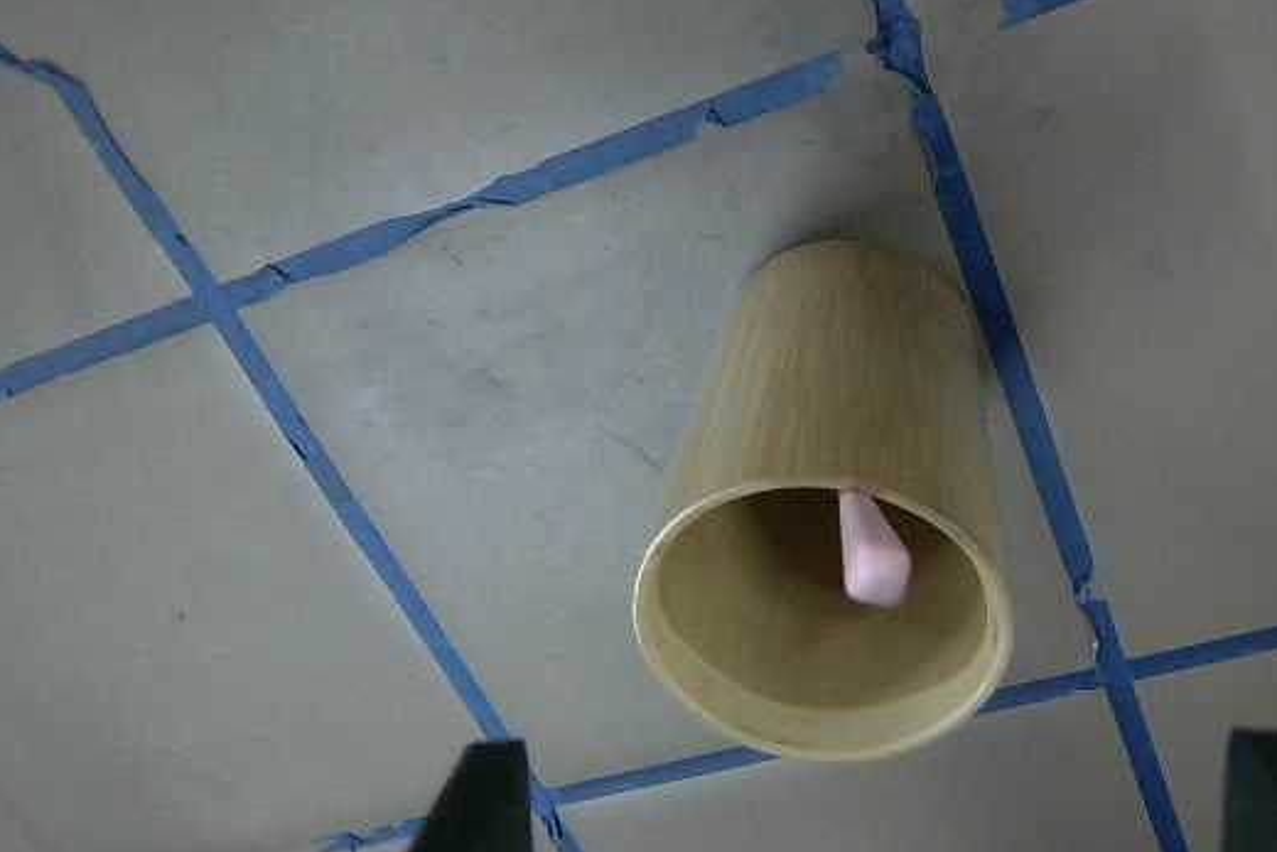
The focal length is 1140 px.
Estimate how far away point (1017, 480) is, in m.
0.378
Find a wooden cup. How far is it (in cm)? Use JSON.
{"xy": [828, 408], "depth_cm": 25.5}
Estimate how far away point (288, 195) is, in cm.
35.4
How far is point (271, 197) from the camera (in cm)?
35.5
